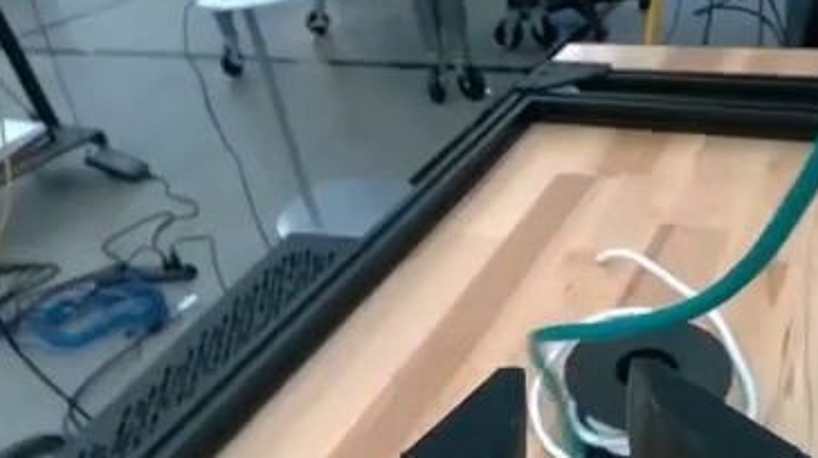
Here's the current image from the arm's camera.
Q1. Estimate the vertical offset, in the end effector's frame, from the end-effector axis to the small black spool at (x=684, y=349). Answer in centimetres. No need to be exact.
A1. down by 8 cm

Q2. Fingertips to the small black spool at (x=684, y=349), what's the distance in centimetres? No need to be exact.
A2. 20 cm

